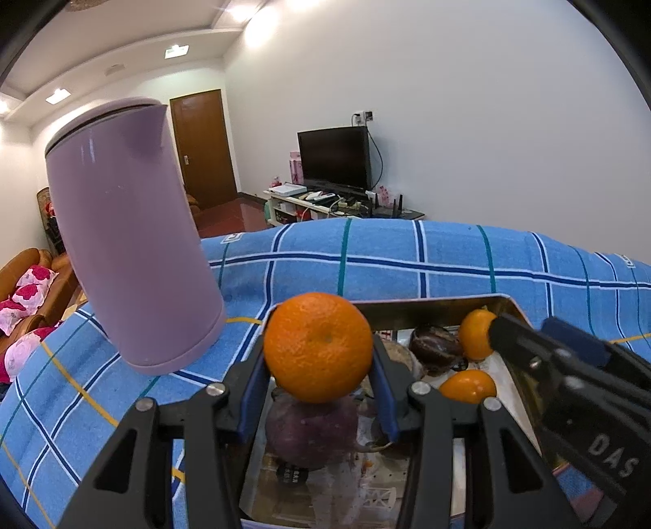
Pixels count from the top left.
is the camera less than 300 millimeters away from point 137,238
Yes
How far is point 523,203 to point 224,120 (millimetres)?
4288
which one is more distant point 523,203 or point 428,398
point 523,203
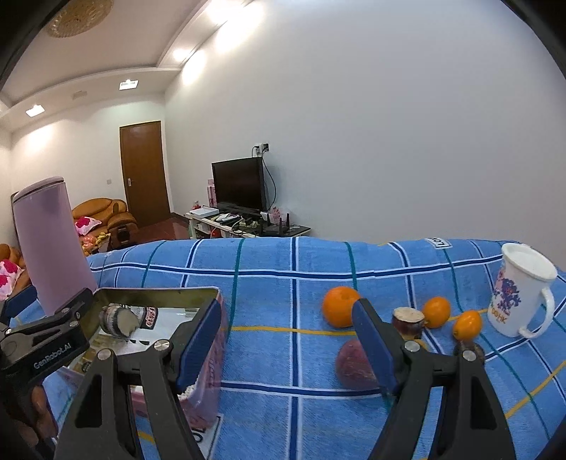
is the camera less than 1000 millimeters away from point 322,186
No
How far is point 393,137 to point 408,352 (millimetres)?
1237
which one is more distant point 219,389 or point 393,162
point 393,162
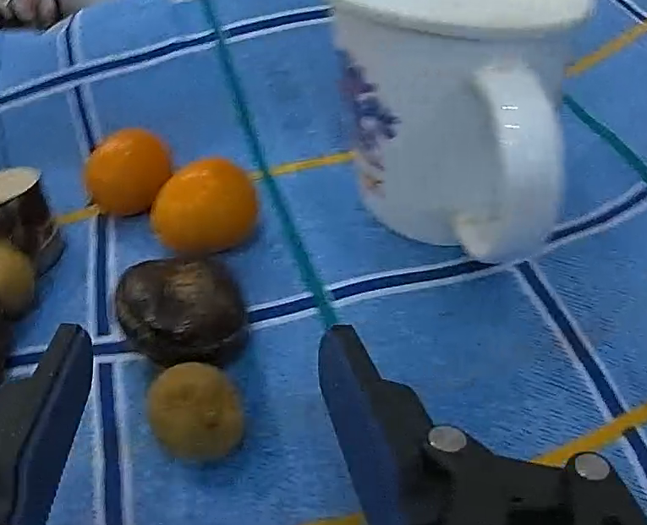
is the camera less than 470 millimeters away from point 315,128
Yes
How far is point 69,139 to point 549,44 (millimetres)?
220
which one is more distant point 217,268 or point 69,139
point 69,139
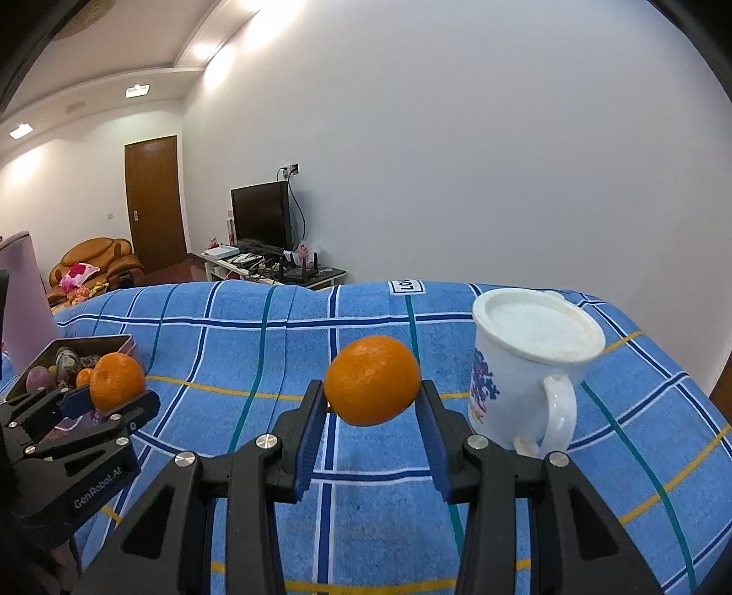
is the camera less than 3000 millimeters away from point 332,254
Yes
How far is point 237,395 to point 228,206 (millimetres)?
2742
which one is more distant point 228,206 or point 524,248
point 228,206
